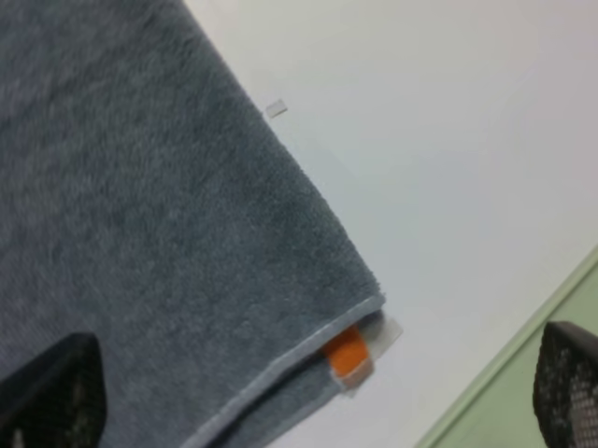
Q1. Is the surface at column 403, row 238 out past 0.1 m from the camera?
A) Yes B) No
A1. A)

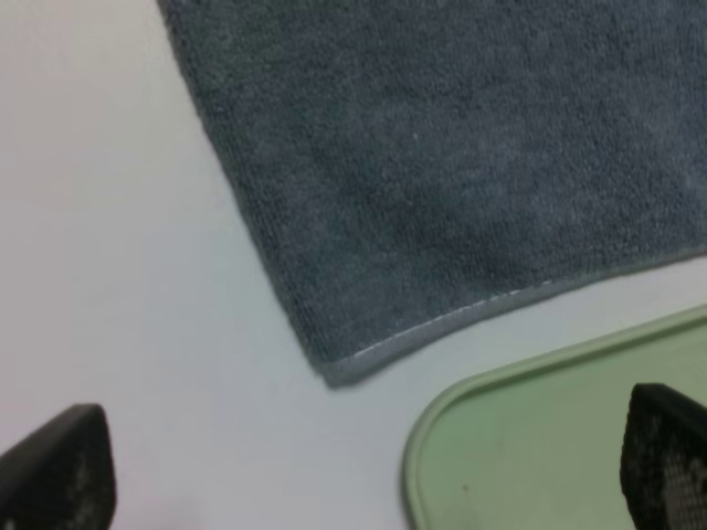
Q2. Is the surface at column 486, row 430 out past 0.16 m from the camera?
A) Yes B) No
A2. A)

